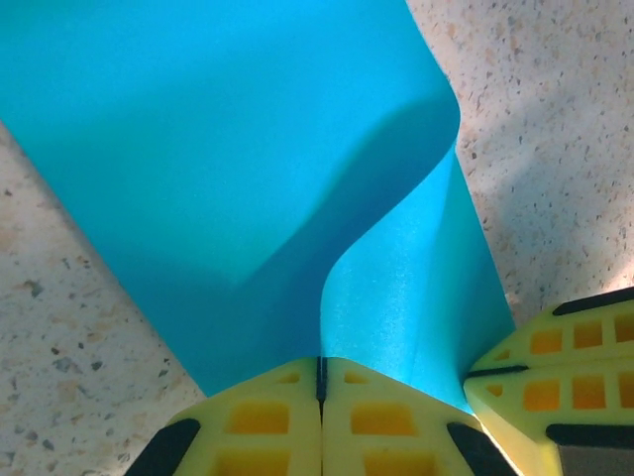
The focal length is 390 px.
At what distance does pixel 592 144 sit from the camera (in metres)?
0.148

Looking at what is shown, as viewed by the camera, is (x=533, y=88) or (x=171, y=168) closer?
(x=171, y=168)

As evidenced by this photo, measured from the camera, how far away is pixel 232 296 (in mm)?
95

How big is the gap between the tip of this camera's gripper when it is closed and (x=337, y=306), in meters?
0.021

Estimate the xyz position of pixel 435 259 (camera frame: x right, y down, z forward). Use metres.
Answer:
(0.037, 0.007, 0.121)

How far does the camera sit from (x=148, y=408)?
91mm

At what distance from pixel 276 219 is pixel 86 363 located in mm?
54

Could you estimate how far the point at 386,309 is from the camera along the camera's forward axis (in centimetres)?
11.4

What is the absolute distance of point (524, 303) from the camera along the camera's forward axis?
0.144m

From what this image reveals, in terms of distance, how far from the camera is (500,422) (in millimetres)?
113

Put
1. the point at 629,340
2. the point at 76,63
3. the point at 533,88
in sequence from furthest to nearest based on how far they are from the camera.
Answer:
the point at 533,88, the point at 629,340, the point at 76,63

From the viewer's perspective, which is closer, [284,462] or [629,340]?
[284,462]

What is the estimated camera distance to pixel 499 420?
0.372 feet

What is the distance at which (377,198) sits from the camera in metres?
0.110

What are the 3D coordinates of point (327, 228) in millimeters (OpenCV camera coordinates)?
(3, -2, 104)

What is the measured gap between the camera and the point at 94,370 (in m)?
0.085

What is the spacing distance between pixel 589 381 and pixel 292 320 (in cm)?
8.1

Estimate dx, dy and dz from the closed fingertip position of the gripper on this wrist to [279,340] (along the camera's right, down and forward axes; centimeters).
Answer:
(-1.1, -0.7, 0.9)

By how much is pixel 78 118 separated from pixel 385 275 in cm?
8.4

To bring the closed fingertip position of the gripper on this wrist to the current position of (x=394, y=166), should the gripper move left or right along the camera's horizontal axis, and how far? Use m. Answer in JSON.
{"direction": "right", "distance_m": 0.021}

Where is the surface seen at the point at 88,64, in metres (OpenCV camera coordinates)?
(-0.046, -0.034, 0.076)

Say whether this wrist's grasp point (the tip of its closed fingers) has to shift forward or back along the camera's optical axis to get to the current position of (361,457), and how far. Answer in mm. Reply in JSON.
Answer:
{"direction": "back", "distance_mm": 37}

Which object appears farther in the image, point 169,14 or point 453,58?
point 453,58

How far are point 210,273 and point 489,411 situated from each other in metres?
0.094

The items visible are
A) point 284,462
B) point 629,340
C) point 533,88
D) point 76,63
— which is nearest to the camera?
point 284,462

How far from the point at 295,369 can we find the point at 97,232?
5.1cm
